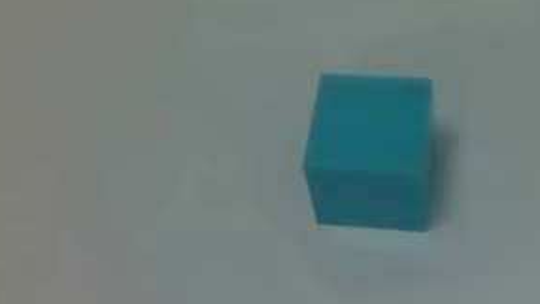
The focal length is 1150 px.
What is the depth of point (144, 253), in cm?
40.7
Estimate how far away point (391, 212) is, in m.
0.401
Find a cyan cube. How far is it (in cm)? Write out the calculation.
Pixel: (367, 163)
Edges: (366, 226), (372, 77)
Size in the image = √((372 - 366)² + (226 - 77)²) = 149 px
Real size ≈ 5.3 cm
Depth = focal length · real size / size in the image = 1150 · 5.3 / 149 = 40.9 cm
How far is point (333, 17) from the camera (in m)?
0.475
